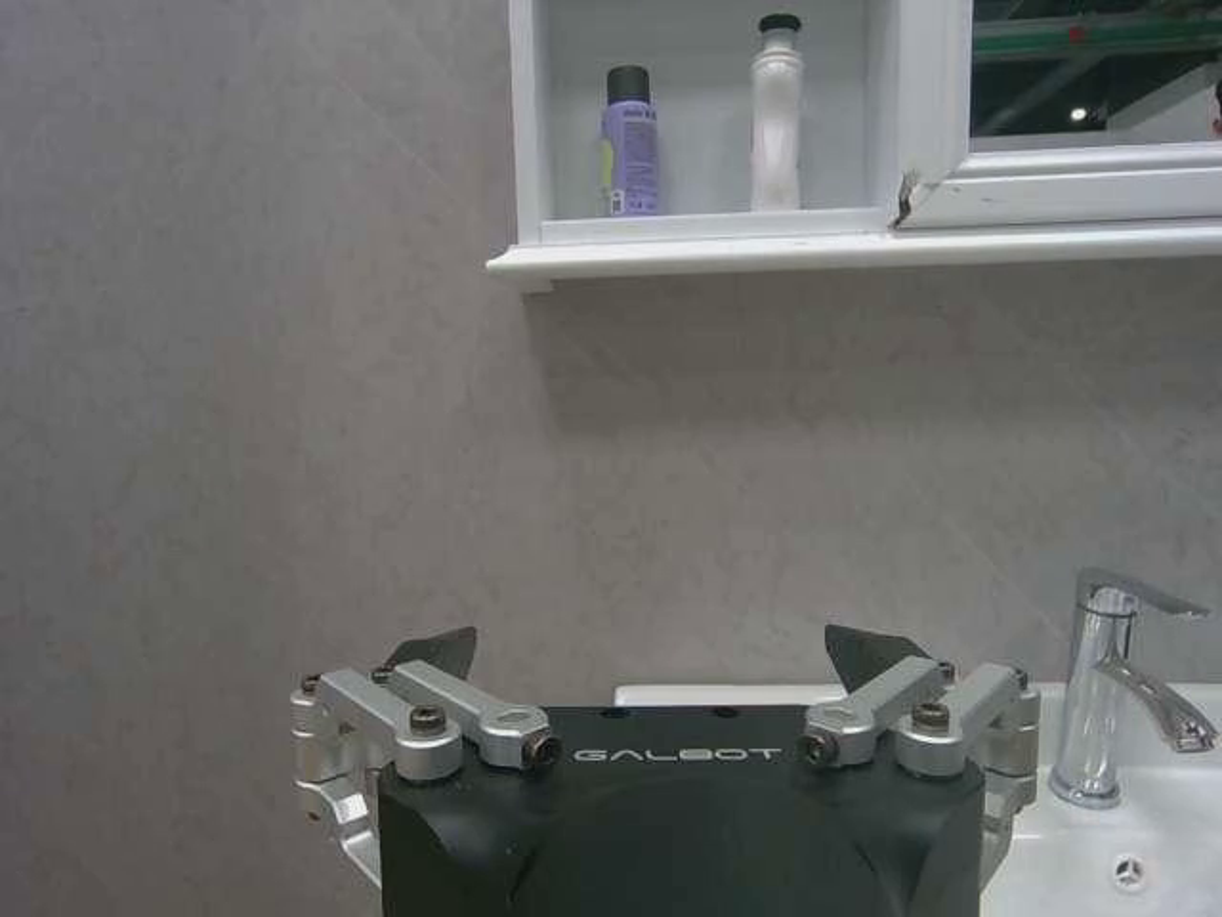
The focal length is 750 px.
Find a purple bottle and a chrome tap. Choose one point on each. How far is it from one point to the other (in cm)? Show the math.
Purple bottle: pixel (631, 119), depth ≈ 56.3 cm
Chrome tap: pixel (1114, 600), depth ≈ 55.7 cm
Gap across the image ≈ 51.2 cm
Depth gap = 56.3 − 55.7 = 0.6 cm
Distance = √(gap across the image² + depth gap²) = √(51.2² + 0.6²) = 51.2 cm
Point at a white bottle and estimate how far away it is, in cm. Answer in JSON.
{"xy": [778, 65], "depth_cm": 54.1}
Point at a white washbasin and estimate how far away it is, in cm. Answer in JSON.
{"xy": [1142, 858], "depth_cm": 55.2}
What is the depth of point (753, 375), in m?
0.644
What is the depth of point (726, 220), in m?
0.539
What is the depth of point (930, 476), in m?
0.644
